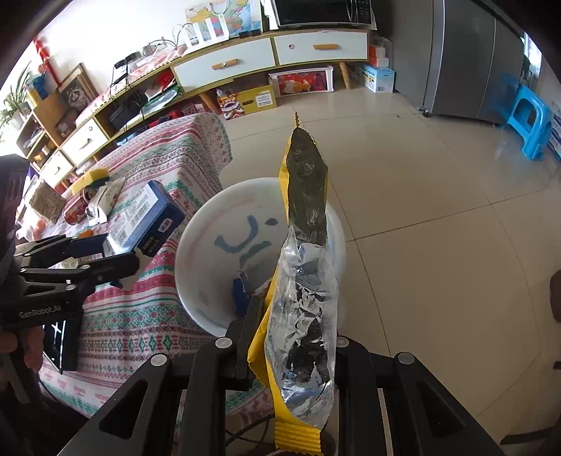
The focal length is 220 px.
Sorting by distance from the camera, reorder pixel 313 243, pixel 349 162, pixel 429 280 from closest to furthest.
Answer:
pixel 313 243, pixel 429 280, pixel 349 162

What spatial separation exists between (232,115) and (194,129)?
0.687 meters

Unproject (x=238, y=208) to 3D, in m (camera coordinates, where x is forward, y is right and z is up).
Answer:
(0.282, -0.058, 0.051)

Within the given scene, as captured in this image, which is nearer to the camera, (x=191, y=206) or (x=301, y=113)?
(x=191, y=206)

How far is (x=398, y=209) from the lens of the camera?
21.91 inches

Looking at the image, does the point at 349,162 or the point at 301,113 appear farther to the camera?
the point at 301,113

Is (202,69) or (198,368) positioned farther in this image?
(202,69)

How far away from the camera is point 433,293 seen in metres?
0.435

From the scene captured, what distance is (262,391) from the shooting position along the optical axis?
0.267 metres

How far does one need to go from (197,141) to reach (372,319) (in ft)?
1.736

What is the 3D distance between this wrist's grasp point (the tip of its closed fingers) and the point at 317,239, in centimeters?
6.0

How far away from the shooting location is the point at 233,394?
22.0 centimetres

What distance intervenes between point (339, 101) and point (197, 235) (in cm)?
103.4

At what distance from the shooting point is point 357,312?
45.5 cm

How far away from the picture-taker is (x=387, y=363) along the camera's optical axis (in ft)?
0.221

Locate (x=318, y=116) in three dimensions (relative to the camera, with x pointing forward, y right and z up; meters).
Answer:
(0.830, 0.162, 0.584)

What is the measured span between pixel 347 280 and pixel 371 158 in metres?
0.451

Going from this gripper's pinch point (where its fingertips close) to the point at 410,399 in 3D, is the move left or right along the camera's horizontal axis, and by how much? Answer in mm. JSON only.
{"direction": "right", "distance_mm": 38}

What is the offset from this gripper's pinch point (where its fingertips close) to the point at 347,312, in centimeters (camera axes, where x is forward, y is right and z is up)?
(33.0, 14.8, -11.2)

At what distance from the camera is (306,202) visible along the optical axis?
90mm

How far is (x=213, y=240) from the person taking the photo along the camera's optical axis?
285 millimetres

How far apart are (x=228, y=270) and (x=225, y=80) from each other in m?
0.983

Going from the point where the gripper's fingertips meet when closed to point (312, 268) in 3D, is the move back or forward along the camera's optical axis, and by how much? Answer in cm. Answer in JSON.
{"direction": "back", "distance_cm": 5.1}

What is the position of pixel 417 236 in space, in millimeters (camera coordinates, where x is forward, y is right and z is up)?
(509, 373, 30)

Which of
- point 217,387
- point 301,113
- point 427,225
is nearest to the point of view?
point 217,387

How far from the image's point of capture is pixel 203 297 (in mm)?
238

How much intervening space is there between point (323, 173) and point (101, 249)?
214 mm
